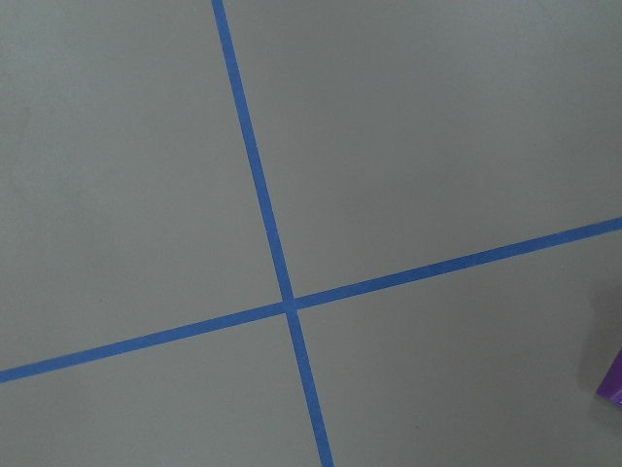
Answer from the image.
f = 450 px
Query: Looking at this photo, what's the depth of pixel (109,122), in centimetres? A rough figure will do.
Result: Roughly 40 centimetres.
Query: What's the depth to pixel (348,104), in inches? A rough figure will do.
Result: Roughly 16 inches.
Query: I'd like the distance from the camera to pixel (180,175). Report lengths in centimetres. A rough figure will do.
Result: Roughly 40 centimetres.
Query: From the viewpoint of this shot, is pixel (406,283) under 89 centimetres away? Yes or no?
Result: Yes.
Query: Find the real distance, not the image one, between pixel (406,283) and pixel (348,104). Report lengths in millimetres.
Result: Roughly 163 millimetres.
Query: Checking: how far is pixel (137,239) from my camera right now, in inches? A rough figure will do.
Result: Roughly 15 inches.
